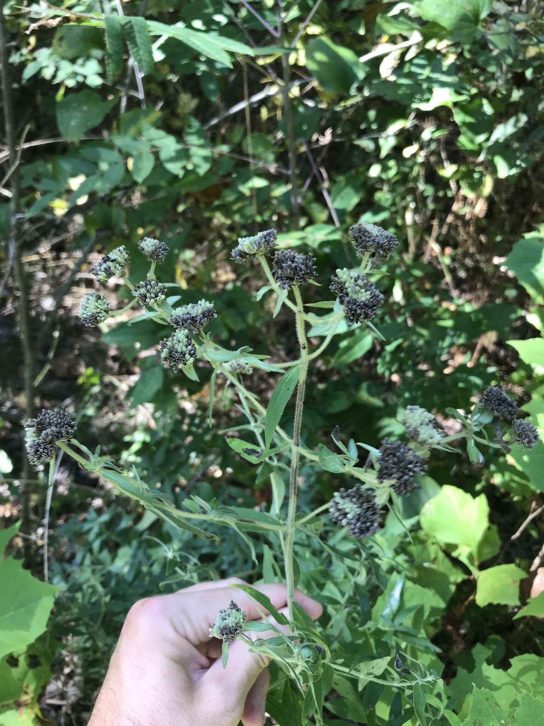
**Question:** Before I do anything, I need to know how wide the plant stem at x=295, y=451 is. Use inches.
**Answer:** About 0.1 inches, judging by the image.

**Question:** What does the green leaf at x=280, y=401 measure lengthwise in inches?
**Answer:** It measures roughly 1.6 inches.

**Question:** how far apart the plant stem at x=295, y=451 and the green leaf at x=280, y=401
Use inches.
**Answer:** I'd say 1.4 inches.

